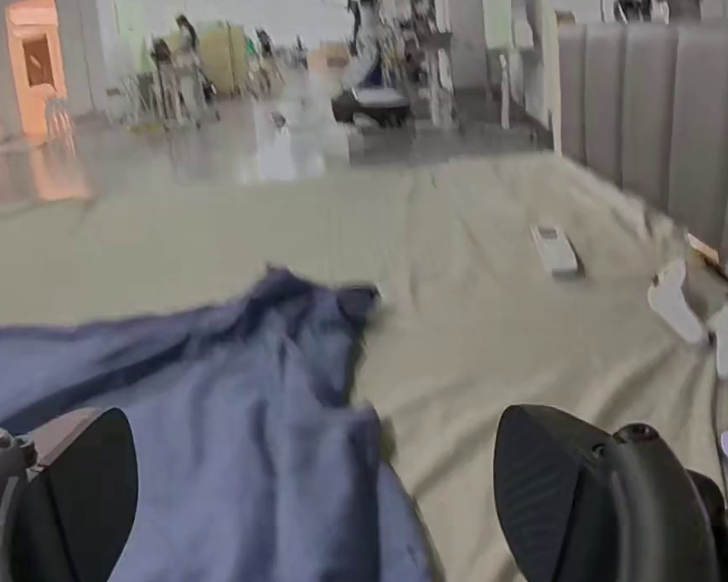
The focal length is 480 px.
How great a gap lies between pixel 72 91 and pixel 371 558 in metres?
7.937

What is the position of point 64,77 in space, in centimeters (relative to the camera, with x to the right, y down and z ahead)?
(-466.9, -319.1, 587.3)

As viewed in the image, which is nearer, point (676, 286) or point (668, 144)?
point (676, 286)

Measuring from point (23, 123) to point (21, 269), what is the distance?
7587 mm

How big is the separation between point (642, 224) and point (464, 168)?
0.499 metres

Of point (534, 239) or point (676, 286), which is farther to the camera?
point (534, 239)

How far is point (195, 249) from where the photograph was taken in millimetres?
796

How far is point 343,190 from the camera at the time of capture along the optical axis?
104.5 cm

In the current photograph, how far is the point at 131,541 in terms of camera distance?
1.017 ft

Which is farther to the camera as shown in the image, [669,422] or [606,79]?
[606,79]

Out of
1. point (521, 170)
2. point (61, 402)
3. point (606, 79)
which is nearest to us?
point (61, 402)

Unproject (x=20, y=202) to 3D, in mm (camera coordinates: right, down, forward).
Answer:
(-1004, -223, 1132)

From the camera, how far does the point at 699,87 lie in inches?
23.12

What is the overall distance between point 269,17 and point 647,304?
25.027 ft

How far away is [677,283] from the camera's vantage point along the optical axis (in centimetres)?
51.6

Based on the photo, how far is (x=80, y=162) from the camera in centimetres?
408.8

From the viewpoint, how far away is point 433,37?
3.710 metres

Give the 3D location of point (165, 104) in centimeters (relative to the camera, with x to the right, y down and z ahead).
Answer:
(-265.1, -244.3, 561.2)

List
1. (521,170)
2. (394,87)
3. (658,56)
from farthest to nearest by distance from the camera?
(394,87), (521,170), (658,56)

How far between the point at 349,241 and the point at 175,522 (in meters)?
0.548

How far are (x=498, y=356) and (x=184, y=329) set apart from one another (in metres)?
0.361

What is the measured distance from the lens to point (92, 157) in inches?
168.47

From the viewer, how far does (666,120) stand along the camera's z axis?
696mm
